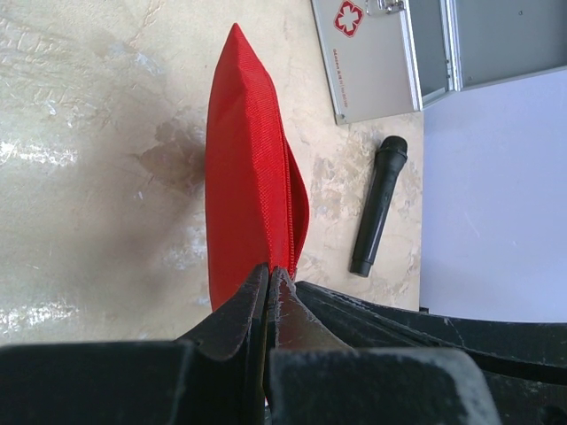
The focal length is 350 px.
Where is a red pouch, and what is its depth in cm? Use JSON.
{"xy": [257, 205], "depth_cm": 15.9}
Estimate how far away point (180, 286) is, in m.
0.306
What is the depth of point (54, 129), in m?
0.230
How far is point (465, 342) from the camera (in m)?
0.139
